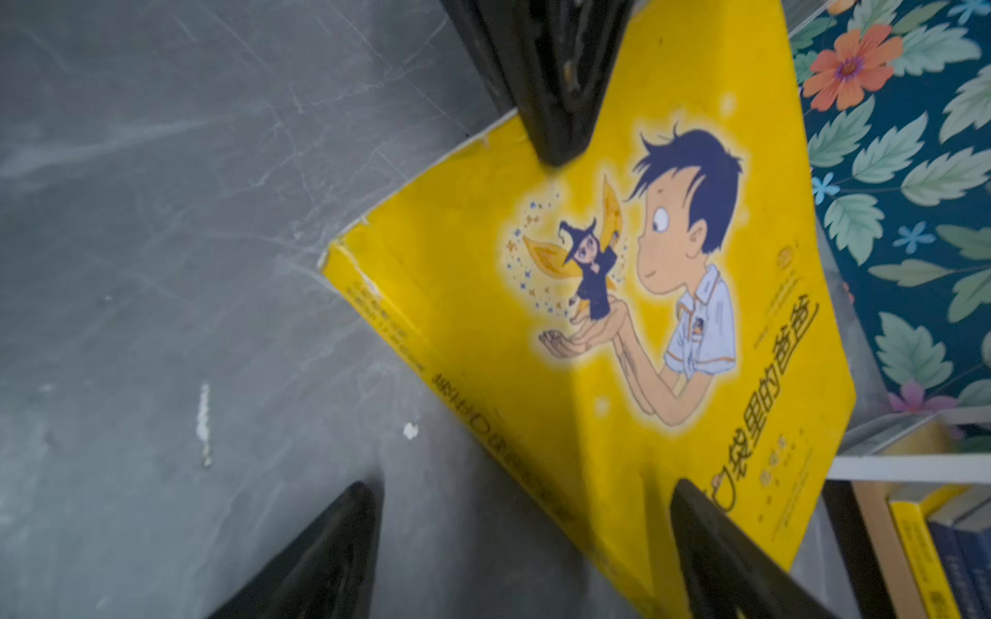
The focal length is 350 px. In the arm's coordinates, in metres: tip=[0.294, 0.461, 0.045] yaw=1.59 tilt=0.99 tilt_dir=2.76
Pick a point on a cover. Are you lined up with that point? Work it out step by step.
Cover: pixel (643, 321)
Where the gripper would land if it went straight down: (472, 490)
Gap right in the picture ≈ 0.042 m
Gap up in the picture ≈ 0.049 m
Picture right, in the arm's axes = (cos(yaw), sin(yaw)) = (cos(1.59), sin(1.59)) = (-0.019, 1.000)
Picture up, in the arm's axes = (-sin(yaw), cos(yaw)) = (-1.000, -0.019)
Move = gap right · picture right + gap up · picture up = 0.042 · (-0.019, 1.000) + 0.049 · (-1.000, -0.019) = (-0.050, 0.041) m
Target = tip + move = (0.294, 0.461) + (-0.050, 0.041) = (0.244, 0.502) m
Distance to move = √((-0.050)² + 0.041²) = 0.065 m
Lined up (within 0.02 m)? 0.065 ≥ 0.02, so no
